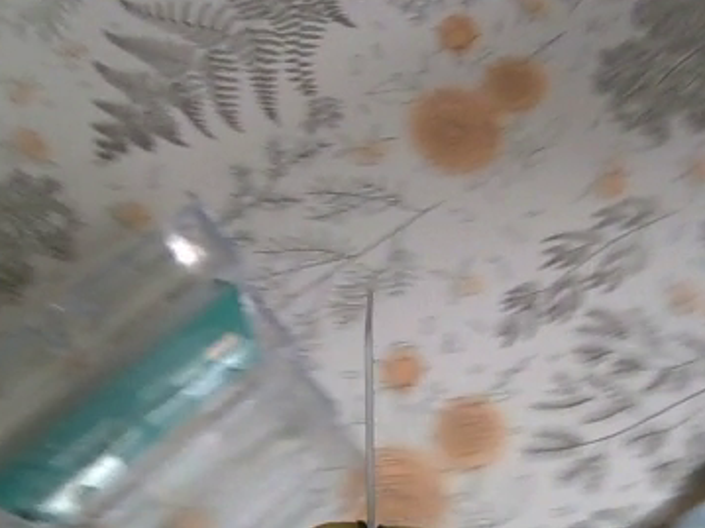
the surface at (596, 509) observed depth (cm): 30.7
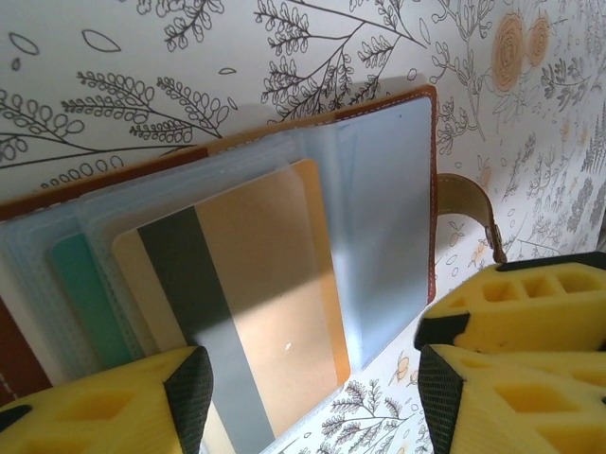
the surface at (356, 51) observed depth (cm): 12.2
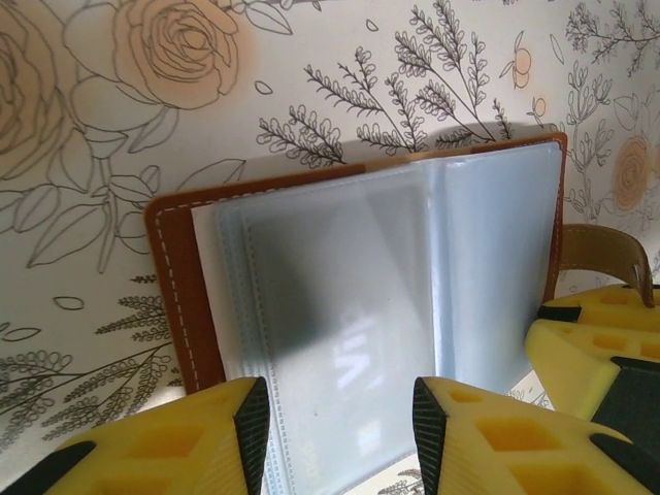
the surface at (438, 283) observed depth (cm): 13.2
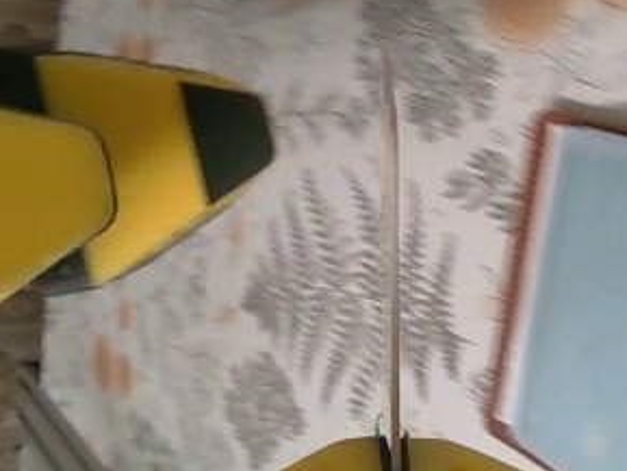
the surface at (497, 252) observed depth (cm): 27.0
